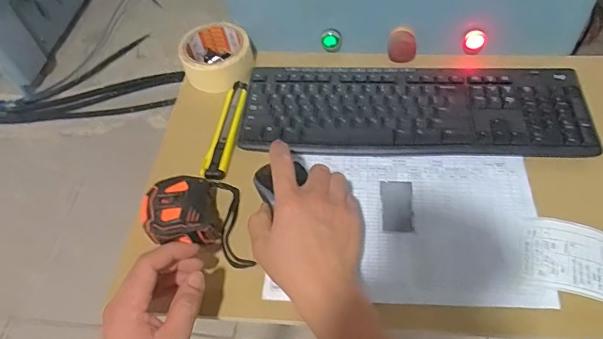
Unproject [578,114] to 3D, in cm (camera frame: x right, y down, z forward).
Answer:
(34.4, -6.8, 55.7)

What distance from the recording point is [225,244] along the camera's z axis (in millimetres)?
515

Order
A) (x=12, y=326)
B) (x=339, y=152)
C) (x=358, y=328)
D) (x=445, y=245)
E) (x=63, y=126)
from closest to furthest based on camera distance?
(x=358, y=328)
(x=445, y=245)
(x=339, y=152)
(x=12, y=326)
(x=63, y=126)

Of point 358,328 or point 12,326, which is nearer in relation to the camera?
point 358,328

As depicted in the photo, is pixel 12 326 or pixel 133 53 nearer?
pixel 12 326

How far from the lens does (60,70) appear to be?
7.753 ft

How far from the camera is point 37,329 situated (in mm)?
1564

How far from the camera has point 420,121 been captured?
0.561m

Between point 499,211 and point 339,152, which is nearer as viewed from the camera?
point 499,211

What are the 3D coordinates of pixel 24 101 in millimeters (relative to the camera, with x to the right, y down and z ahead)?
(-1288, -318, 2176)

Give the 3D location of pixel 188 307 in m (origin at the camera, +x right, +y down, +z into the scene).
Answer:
(-0.097, 0.118, 0.400)

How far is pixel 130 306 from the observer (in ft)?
1.275

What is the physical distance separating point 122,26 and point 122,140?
29.74 inches

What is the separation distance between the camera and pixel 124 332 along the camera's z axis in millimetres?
383

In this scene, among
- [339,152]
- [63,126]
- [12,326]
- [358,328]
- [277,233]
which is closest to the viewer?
[358,328]

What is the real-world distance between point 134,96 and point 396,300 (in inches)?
78.05

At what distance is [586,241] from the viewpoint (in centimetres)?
46.7

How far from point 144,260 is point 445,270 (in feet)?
0.966

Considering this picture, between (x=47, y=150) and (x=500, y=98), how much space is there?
2003 mm

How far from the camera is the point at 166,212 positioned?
0.499 m

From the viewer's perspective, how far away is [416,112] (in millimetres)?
572

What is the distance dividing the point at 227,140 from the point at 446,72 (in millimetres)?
305

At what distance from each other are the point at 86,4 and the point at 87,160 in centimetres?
105.7
